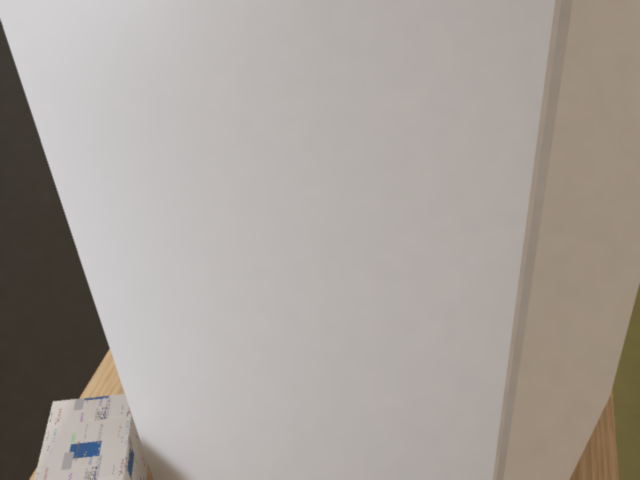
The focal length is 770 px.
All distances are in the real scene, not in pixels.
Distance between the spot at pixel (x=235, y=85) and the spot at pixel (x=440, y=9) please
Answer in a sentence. As the crow flies, the spot at pixel (x=235, y=85) to the spot at pixel (x=440, y=9) is 11 cm.
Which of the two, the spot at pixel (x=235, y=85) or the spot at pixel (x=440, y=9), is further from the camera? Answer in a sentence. In terms of distance to the camera, between the spot at pixel (x=235, y=85) and the spot at pixel (x=440, y=9) the larger belongs to the spot at pixel (x=235, y=85).
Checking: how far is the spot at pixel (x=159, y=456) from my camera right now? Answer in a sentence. The camera is separated from the spot at pixel (x=159, y=456) by 63 cm.
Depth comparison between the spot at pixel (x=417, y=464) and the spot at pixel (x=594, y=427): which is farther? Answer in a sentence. Between the spot at pixel (x=417, y=464) and the spot at pixel (x=594, y=427), the object deeper in the scene is the spot at pixel (x=594, y=427).
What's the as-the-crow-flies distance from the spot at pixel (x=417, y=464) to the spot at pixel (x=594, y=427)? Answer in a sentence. A string stretched from the spot at pixel (x=417, y=464) to the spot at pixel (x=594, y=427) would measure 33 cm.
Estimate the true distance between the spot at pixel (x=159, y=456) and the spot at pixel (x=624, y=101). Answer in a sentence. The estimated distance from the spot at pixel (x=624, y=101) to the spot at pixel (x=159, y=456) is 46 cm.
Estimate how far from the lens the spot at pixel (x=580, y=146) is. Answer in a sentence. The camera is separated from the spot at pixel (x=580, y=146) by 30 cm.
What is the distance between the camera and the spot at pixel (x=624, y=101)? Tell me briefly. The depth of the spot at pixel (x=624, y=101) is 35 cm.
